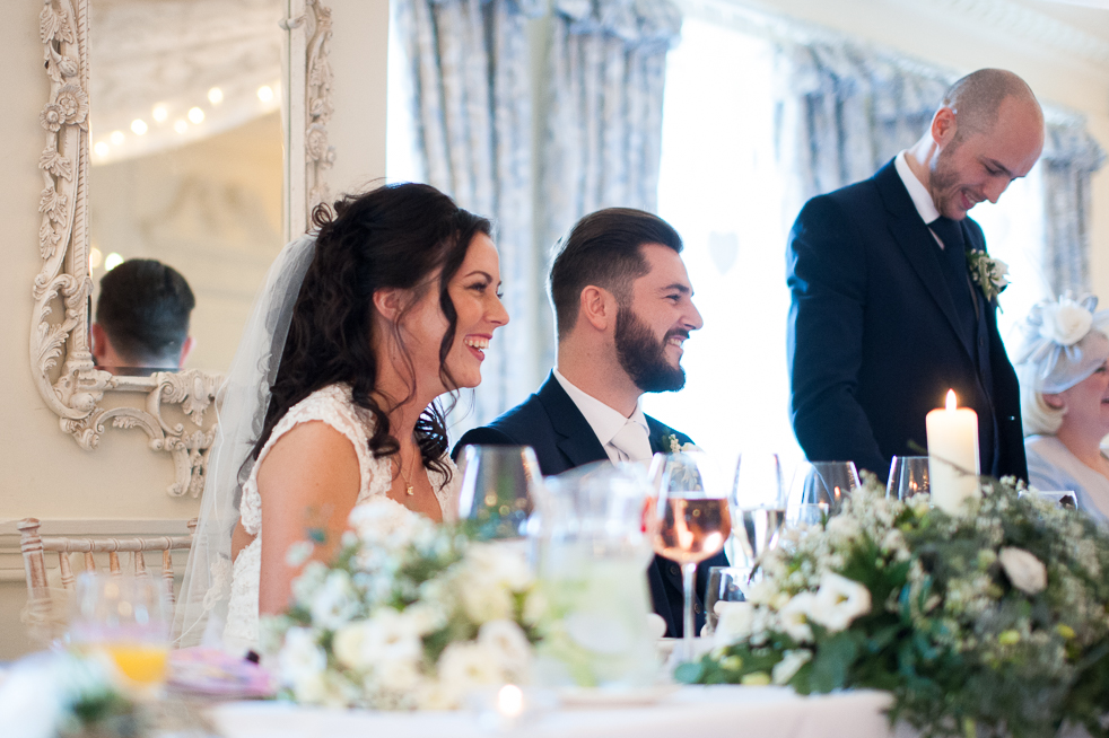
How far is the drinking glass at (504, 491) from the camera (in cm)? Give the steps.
Edge pixels: (499, 445), (499, 538)
True size ~ 8.5 cm
Apparent size = 538 - 445 = 93 px
Focal length ~ 1180 px
Distance from the camera = focal length * true size / apparent size = 1180 * 8.5 / 93 = 107.8 cm
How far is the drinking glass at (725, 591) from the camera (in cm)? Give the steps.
Edge pixels: (721, 566), (711, 633)
True size ~ 9.5 cm
Apparent size = sqrt((721 - 711)**2 + (633 - 566)**2) = 68 px
Distance from the camera = focal length * true size / apparent size = 1180 * 9.5 / 68 = 164.9 cm
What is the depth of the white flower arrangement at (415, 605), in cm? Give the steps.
Edge pixels: (260, 621), (534, 621)
True size ~ 21.4 cm
Apparent size = 534 - 260 = 274 px
Distance from the camera = focal length * true size / apparent size = 1180 * 21.4 / 274 = 92.2 cm
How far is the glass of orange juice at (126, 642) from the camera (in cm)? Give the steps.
Edge pixels: (138, 578), (138, 695)
True size ~ 8.7 cm
Apparent size = 695 - 578 = 117 px
Distance from the camera = focal length * true size / apparent size = 1180 * 8.7 / 117 = 87.7 cm
